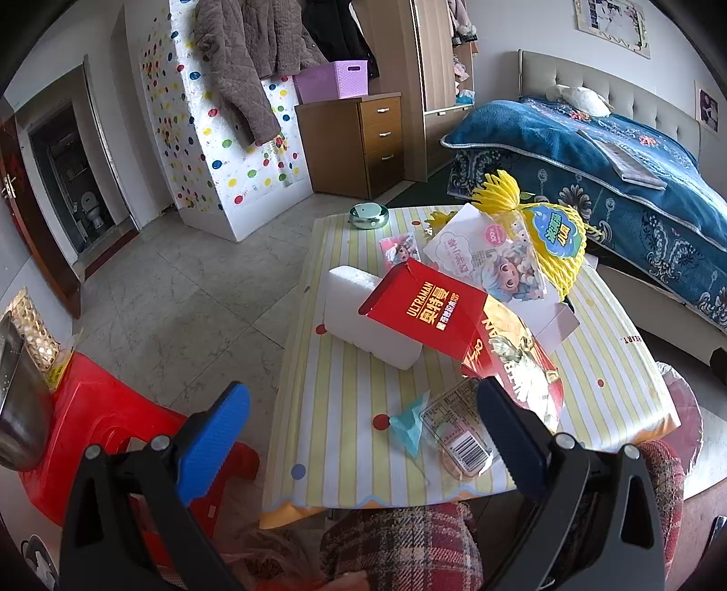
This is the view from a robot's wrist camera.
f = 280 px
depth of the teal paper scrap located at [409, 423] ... 21.6 centimetres
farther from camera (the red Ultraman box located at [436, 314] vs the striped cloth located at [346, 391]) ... the striped cloth
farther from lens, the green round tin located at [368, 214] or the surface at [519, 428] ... the green round tin located at [368, 214]
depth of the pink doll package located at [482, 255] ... 23.7 centimetres
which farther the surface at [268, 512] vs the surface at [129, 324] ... the surface at [129, 324]
